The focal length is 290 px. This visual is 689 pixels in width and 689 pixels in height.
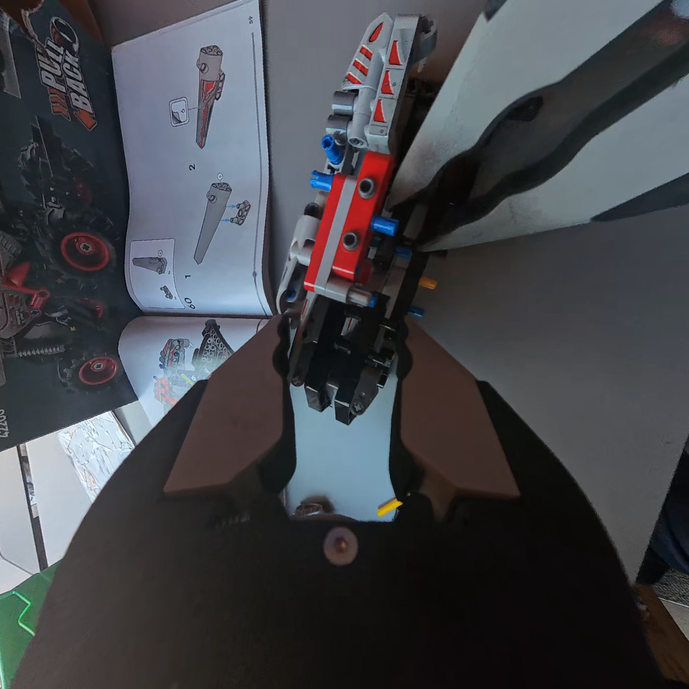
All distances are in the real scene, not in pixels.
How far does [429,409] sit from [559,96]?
0.169 m

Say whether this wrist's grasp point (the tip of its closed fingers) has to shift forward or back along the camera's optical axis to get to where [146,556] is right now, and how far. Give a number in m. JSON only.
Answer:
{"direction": "back", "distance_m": 0.101}

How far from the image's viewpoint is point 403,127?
4.55 inches

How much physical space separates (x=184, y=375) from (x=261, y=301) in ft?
0.284

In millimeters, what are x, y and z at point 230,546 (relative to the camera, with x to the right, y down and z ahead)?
(-20, 35, 50)

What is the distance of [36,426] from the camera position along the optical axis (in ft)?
0.601

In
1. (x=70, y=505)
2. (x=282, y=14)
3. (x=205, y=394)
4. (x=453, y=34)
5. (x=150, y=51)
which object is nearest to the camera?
(x=205, y=394)

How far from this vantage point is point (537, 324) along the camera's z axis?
0.160 meters

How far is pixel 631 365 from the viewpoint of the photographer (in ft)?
0.494

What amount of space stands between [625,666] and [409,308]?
0.121m

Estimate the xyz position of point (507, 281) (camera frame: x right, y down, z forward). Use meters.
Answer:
(0.091, -0.035, 0.161)

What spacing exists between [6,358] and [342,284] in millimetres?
210

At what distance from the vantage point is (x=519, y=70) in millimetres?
78

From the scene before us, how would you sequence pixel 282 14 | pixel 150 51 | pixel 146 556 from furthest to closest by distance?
pixel 150 51 > pixel 282 14 > pixel 146 556

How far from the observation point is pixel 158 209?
21.9cm

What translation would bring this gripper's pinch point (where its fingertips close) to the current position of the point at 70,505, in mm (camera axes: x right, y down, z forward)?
(-323, 205, 190)

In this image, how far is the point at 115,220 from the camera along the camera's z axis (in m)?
0.220

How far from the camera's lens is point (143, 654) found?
39mm

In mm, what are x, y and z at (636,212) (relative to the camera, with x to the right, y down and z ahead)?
(91, -41, 90)

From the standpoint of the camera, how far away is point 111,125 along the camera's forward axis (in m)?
0.214

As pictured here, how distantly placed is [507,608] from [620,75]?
21.0 cm

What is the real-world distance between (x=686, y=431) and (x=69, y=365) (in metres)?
0.367

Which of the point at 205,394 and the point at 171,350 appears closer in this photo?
the point at 205,394

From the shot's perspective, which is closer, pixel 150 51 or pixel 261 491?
pixel 261 491

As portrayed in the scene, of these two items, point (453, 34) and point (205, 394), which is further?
point (453, 34)

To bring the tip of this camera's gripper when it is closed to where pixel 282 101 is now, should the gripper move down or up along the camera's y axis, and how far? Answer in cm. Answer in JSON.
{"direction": "up", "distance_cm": 13.7}

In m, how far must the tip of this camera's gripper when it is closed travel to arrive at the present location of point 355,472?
0.127
